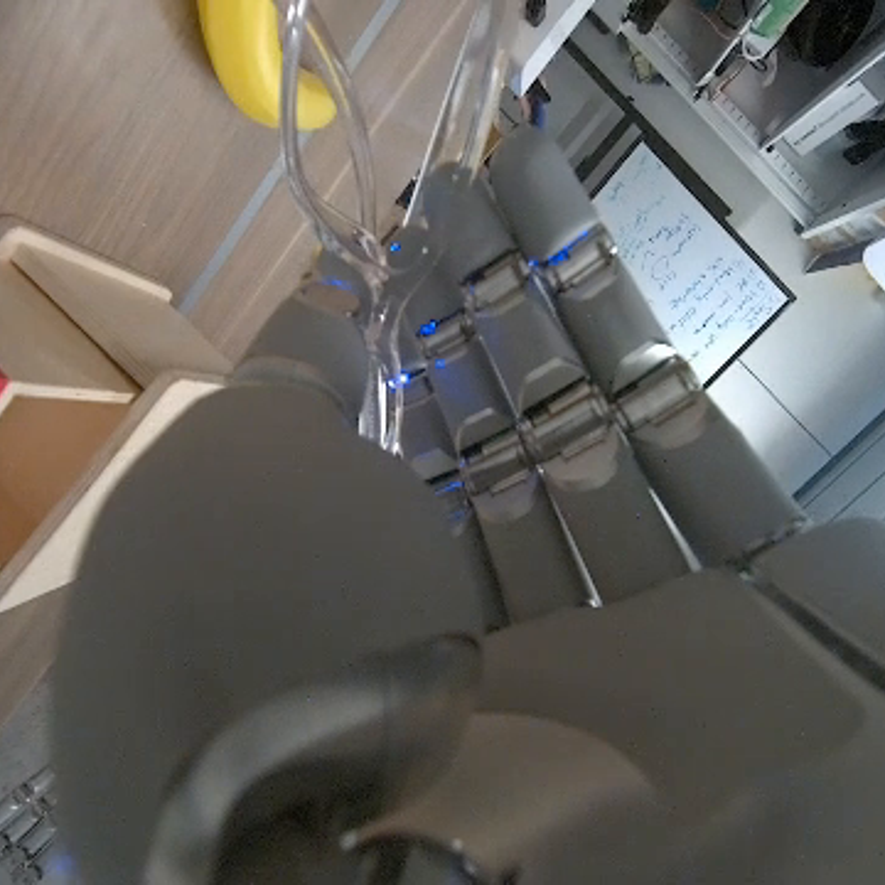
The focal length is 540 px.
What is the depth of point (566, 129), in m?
2.08
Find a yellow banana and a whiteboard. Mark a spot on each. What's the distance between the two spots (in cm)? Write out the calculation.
Yellow banana: pixel (251, 97), depth: about 30.3 cm
Whiteboard: pixel (711, 291), depth: about 203.7 cm
Gap in the image plane: about 122.0 cm
Depth gap = 203.7 - 30.3 = 173.4 cm
Total distance = sqrt(gap in the image plane^2 + depth gap^2) = sqrt(122.0^2 + 173.4^2) = 212.0 cm
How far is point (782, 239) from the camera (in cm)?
215.5
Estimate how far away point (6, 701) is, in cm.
80.5
